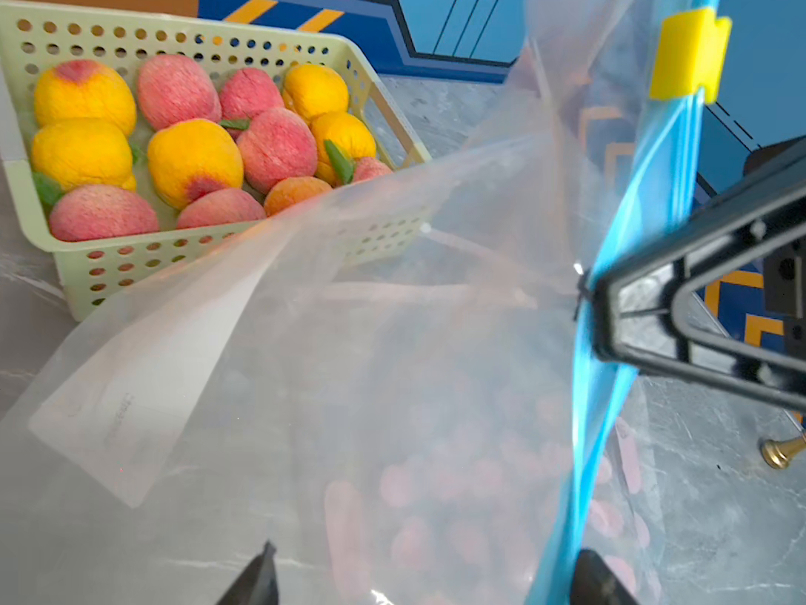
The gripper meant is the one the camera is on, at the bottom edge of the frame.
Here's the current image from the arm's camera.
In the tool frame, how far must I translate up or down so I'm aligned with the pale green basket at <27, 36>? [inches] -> 3.2 in up
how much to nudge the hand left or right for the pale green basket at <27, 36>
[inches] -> 11.3 in to the left
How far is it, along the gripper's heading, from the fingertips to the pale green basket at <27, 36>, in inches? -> 13.1 in
